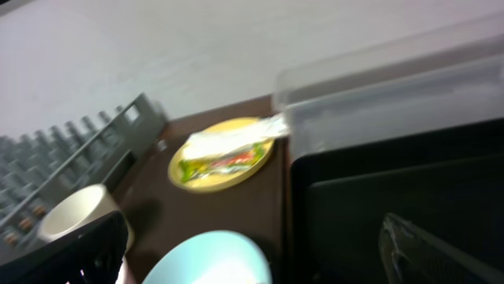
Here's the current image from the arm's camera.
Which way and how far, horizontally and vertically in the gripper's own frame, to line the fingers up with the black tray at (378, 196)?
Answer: 14.0 cm right, 10.0 cm down
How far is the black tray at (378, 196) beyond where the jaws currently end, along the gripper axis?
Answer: Roughly 15.7 cm
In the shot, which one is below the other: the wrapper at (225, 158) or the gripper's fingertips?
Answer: The gripper's fingertips
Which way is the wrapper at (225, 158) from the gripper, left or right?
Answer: Left
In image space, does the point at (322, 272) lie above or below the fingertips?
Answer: Below
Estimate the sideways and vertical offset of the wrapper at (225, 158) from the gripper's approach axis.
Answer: 4.2 cm left, 13.1 cm down
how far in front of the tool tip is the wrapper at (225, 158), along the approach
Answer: Roughly 30.1 cm
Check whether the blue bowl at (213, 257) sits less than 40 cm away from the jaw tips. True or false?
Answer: True
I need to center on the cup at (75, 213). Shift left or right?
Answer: Left
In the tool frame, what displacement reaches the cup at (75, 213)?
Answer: 21.7 cm left, 14.1 cm down, 17.5 cm forward
